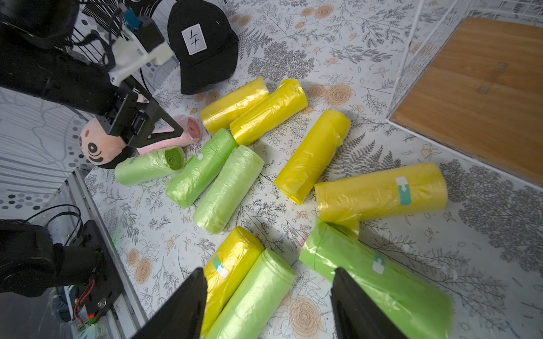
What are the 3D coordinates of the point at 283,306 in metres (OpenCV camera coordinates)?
(0.019, 0.165, 0.246)

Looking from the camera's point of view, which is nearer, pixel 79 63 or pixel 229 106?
pixel 79 63

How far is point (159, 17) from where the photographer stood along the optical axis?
533 mm

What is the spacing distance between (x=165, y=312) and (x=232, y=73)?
46.5cm

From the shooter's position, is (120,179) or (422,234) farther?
(120,179)

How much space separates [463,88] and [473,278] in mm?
217

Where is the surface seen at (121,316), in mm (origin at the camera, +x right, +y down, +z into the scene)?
(-252, 236, 325)

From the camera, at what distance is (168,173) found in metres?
0.373

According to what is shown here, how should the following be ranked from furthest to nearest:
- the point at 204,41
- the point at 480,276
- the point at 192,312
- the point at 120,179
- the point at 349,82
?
the point at 204,41 → the point at 120,179 → the point at 349,82 → the point at 480,276 → the point at 192,312

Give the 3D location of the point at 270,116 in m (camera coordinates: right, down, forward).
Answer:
(0.003, -0.083, 0.318)

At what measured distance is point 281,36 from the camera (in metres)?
0.438

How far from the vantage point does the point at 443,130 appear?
0.242 meters

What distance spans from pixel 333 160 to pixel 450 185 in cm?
14.0

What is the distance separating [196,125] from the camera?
1.328 ft

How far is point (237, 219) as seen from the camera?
31.3cm

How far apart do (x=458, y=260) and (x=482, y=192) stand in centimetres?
7.9

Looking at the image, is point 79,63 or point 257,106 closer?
point 79,63

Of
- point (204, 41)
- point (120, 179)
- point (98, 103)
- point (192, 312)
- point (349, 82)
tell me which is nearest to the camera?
point (192, 312)

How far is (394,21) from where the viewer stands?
13.51 inches

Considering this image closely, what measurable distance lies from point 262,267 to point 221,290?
0.200 ft

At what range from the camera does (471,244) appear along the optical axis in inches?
8.05

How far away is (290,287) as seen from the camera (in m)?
0.251

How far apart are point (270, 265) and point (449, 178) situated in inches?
9.42
